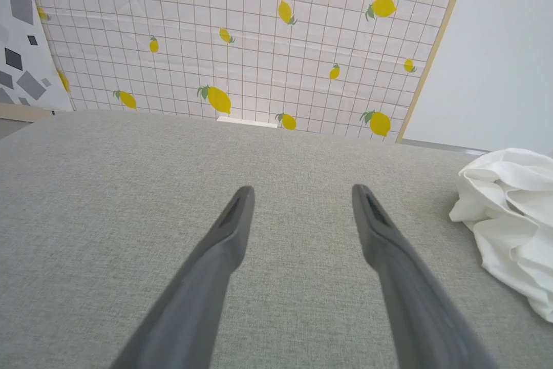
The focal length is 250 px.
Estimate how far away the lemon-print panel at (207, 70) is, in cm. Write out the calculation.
Actual span ≈ 125.1 cm
Opposite edges: (60, 70), (423, 70)
Apparent span = 423 - 60 = 363 px
Distance from the camera = focal length × actual span / apparent span = 250 × 125.1 / 363 = 86.2 cm
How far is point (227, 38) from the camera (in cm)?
77.6
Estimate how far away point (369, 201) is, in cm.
9.5
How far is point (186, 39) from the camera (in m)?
0.781
